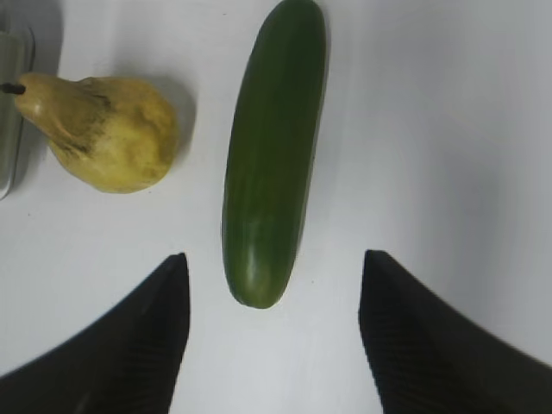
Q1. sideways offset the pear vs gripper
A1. 8.0 centimetres to the left.

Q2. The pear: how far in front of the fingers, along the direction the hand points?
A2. Approximately 10.9 centimetres.

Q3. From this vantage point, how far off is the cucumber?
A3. Approximately 22.2 centimetres.

